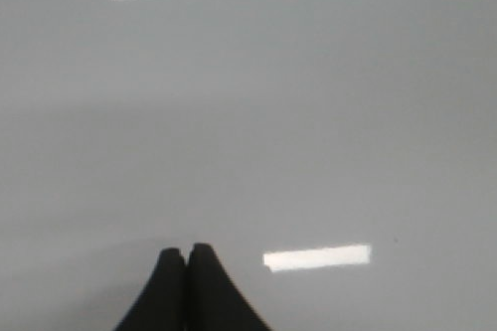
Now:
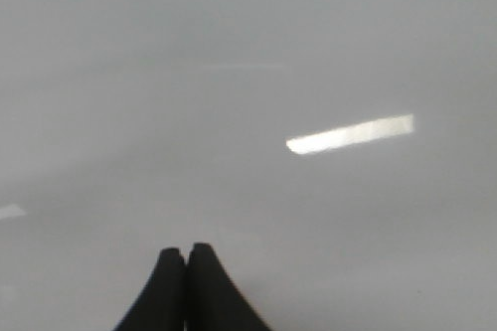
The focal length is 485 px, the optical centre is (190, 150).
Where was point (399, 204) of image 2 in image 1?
[369, 172]
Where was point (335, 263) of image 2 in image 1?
[287, 235]
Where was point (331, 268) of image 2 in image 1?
[281, 241]
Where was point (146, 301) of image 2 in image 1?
on the gripper
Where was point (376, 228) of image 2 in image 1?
[340, 197]
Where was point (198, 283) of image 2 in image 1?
on the gripper
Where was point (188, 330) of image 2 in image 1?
on the gripper
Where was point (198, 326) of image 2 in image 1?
on the gripper
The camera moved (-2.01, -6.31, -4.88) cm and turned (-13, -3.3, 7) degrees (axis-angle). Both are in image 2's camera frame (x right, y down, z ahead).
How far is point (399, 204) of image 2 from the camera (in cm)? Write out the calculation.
In image 1: (369, 172)
Lens distortion: small
With the camera's turn undone = (369, 172) rotated by (13, 3.3, -7) degrees = (400, 35)
Parallax in y = 35 - 204 = -169 px
Pixels from centre = 35 - 150 = -115 px
Depth = (focal length * move down - pixels from centre * move ahead) / parallax = (485 * (-6.31) - (-115) * (-4.88)) / (-169) = (-3060.35 - 561.2) / (-169) = -3621.55 / (-169) = 21.4 cm
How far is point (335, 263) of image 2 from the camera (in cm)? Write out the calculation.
In image 1: (287, 235)
Lens distortion: small
With the camera's turn undone = (287, 235) rotated by (13, 3.3, -7) degrees = (318, 111)
Parallax in y = 111 - 263 = -152 px
Pixels from centre = 111 - 150 = -39 px
Depth = (focal length * move down - pixels from centre * move ahead) / parallax = (485 * (-6.31) - (-39) * (-4.88)) / (-152) = (-3060.35 - 190.32) / (-152) = -3250.67 / (-152) = 21.4 cm
